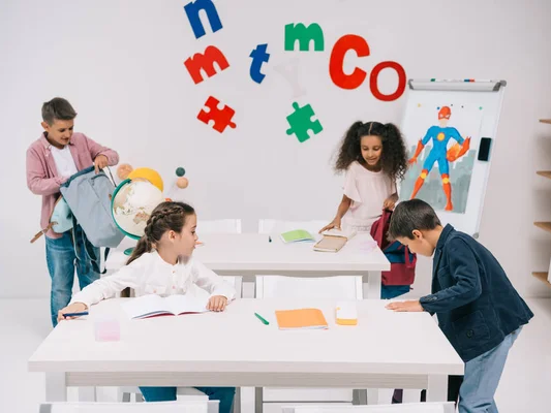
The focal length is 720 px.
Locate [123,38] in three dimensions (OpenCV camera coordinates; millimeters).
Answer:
(-1015, -1122, 4782)

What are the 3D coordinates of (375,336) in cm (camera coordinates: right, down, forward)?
(33, 43, 235)

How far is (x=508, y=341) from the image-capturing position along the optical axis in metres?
2.53

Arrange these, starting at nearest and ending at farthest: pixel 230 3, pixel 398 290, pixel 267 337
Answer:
pixel 267 337, pixel 398 290, pixel 230 3

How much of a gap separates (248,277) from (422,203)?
1.12 metres

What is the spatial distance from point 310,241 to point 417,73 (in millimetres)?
1728

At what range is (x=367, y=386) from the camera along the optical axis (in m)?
2.21

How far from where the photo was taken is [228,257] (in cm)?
338

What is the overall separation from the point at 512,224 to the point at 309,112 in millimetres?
1625

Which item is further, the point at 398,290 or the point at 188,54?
the point at 188,54

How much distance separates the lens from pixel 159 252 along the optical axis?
2.73 meters

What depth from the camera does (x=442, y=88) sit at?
4.58 metres

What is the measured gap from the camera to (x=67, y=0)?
15.6 feet

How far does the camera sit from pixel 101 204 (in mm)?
3794

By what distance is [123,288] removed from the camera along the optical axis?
2723mm

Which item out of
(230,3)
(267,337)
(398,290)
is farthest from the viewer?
(230,3)

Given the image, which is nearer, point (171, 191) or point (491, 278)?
point (491, 278)

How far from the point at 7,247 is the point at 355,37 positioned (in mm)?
2804

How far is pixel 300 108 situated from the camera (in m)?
4.90

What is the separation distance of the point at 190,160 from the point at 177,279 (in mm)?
2295

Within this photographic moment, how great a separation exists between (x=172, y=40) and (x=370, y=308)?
9.28 ft

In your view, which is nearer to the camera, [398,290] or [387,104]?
[398,290]

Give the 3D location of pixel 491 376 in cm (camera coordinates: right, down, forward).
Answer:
(76, 60, 253)
